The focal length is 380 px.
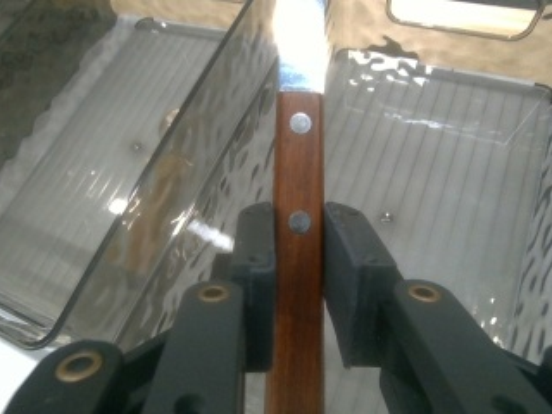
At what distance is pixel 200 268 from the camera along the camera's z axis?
18.1 cm

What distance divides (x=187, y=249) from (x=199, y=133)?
71 millimetres

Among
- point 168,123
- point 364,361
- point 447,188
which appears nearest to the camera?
point 364,361

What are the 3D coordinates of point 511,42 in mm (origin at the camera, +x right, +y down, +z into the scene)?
(144, -101, 232)

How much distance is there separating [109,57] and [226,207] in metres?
0.220

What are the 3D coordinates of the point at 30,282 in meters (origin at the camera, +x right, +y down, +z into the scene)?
(-0.162, 0.049, 0.240)

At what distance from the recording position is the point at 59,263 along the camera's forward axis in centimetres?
24.3

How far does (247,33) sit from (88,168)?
0.497ft

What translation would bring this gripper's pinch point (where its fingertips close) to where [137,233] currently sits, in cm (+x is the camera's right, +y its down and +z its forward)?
(-7.2, 0.6, 6.4)

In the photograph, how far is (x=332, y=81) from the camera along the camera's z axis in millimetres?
276

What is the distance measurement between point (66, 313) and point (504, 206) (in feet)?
0.765

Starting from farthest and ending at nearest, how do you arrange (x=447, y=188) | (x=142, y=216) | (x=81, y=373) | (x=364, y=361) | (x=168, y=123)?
(x=168, y=123) > (x=447, y=188) > (x=142, y=216) > (x=364, y=361) > (x=81, y=373)

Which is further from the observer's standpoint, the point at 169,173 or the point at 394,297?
the point at 169,173

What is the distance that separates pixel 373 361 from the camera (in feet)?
0.248

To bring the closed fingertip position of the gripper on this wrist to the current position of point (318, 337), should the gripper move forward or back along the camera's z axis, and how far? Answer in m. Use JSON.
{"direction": "back", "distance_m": 0.029}

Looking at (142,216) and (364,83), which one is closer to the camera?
(142,216)

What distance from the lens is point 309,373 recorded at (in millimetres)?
82

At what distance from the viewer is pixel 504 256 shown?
20.9 centimetres

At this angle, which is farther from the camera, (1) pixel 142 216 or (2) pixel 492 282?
(2) pixel 492 282

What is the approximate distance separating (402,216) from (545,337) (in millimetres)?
92

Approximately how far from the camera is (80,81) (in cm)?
30.3

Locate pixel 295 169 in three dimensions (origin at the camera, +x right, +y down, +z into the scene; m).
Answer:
(0.004, -0.008, 0.086)

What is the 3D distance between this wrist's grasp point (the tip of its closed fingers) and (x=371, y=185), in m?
0.137

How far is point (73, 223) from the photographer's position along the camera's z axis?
254 mm

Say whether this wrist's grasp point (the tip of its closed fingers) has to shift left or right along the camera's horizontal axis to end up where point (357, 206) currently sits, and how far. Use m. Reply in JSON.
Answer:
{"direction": "right", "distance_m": 0.045}

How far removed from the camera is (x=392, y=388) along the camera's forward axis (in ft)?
0.226

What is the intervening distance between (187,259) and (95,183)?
14.0cm
